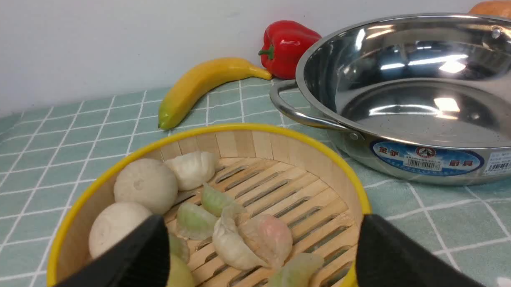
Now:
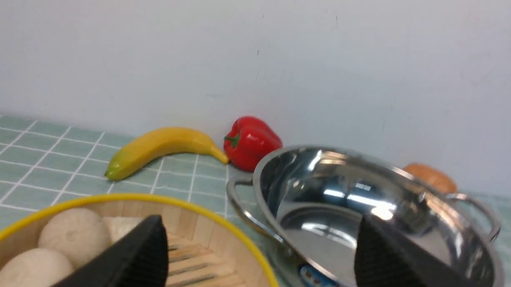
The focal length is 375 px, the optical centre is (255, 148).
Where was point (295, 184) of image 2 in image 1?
[345, 71]
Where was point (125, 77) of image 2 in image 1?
[141, 27]
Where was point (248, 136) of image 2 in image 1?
[282, 41]
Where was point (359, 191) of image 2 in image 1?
[420, 54]
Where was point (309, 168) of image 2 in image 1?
[356, 50]
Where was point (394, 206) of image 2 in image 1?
[464, 54]
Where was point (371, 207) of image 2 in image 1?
[438, 65]
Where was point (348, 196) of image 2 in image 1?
[409, 63]
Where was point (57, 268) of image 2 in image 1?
[135, 215]
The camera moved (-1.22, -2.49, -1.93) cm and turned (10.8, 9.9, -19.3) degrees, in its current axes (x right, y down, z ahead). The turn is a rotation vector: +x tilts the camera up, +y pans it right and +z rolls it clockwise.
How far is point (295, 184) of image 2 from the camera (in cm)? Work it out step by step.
Same point in image 1: (345, 71)
Lens distortion: small
Corrected for the turn = (345, 71) rotated by (-10.8, -9.9, 19.3) degrees = (287, 165)
Parallax in y = 165 - 184 = -19 px
Pixels from centre = 165 - 148 = 17 px
Depth = (focal length * move down - pixels from centre * move ahead) / parallax = (375 * (-2.49) - 17 * (-1.93)) / (-19) = (-933.75 - (-32.81)) / (-19) = -900.94 / (-19) = 47.4 cm
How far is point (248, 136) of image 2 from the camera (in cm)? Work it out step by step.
Same point in image 1: (282, 41)
Lens distortion: small
Corrected for the turn = (282, 41) rotated by (-10.8, -9.9, 19.3) degrees = (239, 117)
Parallax in y = 117 - 136 = -19 px
Pixels from centre = 117 - 148 = -31 px
Depth = (focal length * move down - pixels from centre * move ahead) / parallax = (375 * (-2.49) - (-31) * (-1.93)) / (-19) = (-933.75 - 59.83) / (-19) = -993.58 / (-19) = 52.3 cm
